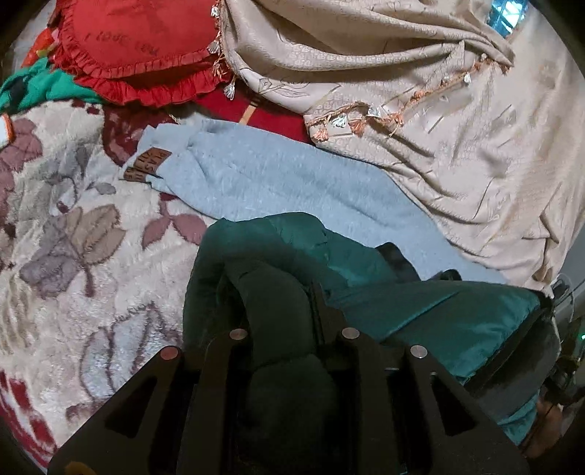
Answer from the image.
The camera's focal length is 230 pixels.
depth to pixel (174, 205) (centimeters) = 21.0
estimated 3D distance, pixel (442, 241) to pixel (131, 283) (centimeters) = 44.0
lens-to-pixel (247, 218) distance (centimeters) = 21.8
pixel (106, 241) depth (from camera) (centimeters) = 15.2
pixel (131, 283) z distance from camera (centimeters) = 13.9
